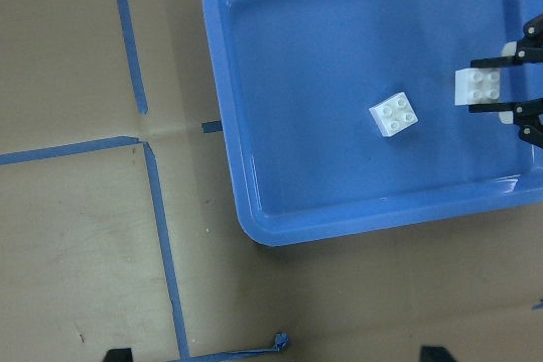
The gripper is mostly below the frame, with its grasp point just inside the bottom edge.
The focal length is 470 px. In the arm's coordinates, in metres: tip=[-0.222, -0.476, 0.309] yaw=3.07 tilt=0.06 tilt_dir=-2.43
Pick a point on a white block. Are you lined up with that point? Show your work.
White block: pixel (393, 116)
Where the gripper would land: (245, 223)
Error right in the image ≈ 0.144 m
Error up in the image ≈ 0.099 m
Image right, in the arm's axes = (cos(yaw), sin(yaw)) = (cos(3.07), sin(3.07)) = (-0.997, 0.072)
Image up, in the arm's axes = (-sin(yaw), cos(yaw)) = (-0.072, -0.997)
Move = error right × image right + error up × image up = 0.144 × (-0.997, 0.072) + 0.099 × (-0.072, -0.997) = (-0.151, -0.088) m
New position = tip + move = (-0.222, -0.476) + (-0.151, -0.088) = (-0.373, -0.564) m
Length of the move = √((-0.151)² + (-0.088)²) = 0.175 m
Lined up (within 0.02 m)? 0.175 ≥ 0.02, so no
